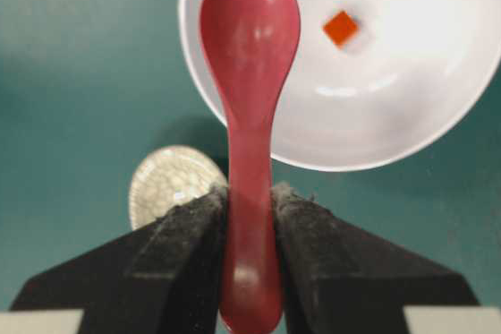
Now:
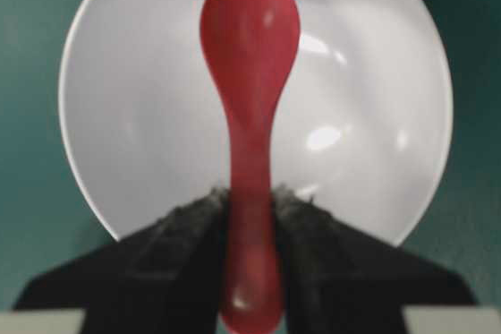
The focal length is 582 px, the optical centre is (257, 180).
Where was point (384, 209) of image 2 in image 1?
[440, 107]
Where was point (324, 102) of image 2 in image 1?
[394, 32]
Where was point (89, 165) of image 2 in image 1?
[194, 40]
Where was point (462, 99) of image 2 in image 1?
out of view
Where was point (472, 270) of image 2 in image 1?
out of view
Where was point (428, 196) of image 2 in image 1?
[481, 84]
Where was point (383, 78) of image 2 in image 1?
[449, 6]
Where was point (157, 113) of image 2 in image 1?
hidden
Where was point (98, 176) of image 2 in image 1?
[200, 52]
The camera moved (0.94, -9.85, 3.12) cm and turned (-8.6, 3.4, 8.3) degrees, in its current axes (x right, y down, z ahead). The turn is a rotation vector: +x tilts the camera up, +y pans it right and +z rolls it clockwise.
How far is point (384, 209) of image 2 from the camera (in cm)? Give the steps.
In image 1: (440, 107)
Lens distortion: small
With the camera's turn undone = (440, 107) rotated by (8.6, -3.4, -8.3) degrees = (389, -6)
Disparity in y = -6 − 209 = -215 px
Pixels from centre = -6 − 180 = -186 px
Depth = (focal length × move down − pixels from centre × move ahead) / disparity = (582 × (-9.85) − (-186) × 3.12) / (-215) = (-5732.7 − (-580.32)) / (-215) = -5152.38 / (-215) = 24.0 cm
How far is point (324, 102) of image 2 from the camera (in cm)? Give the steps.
In image 1: (394, 32)
Lens distortion: small
With the camera's turn undone = (394, 32) rotated by (8.6, -3.4, -8.3) degrees = (334, -80)
Disparity in y = -80 − 102 = -182 px
Pixels from centre = -80 − 180 = -260 px
Depth = (focal length × move down − pixels from centre × move ahead) / disparity = (582 × (-9.85) − (-260) × 3.12) / (-182) = (-5732.7 − (-811.2)) / (-182) = -4921.5 / (-182) = 27.0 cm
